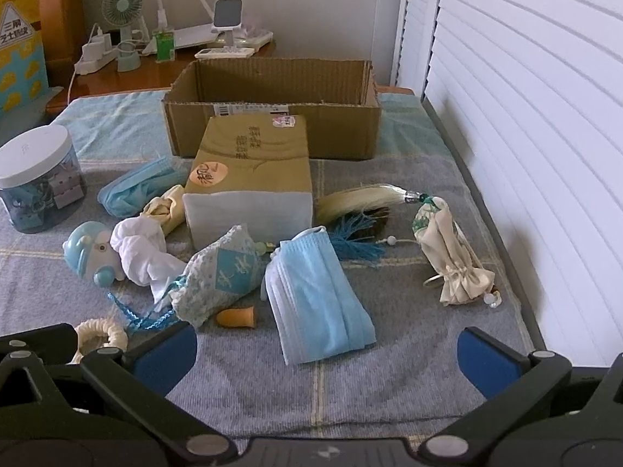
Operator: If you read the image row by row starting at the top edge, which of the blue face mask located at (x=322, y=321) or the wooden nightstand located at (x=153, y=75) comes up first?
Robot: The wooden nightstand
Operator: If a cloth were dragged sideways across the view toward the right, which would be the final one it met, the wooden nightstand located at (x=153, y=75) or the blue face mask located at (x=322, y=321)?
Robot: The blue face mask
Operator: Of the two sideways gaps around the wooden nightstand located at (x=153, y=75), is the gap to the left border the smaller one?
Robot: Yes
Operator: To bring the camera into contact with one of the blue face mask located at (x=322, y=321) or the wooden nightstand located at (x=153, y=75), which needs less travel?
Robot: The blue face mask
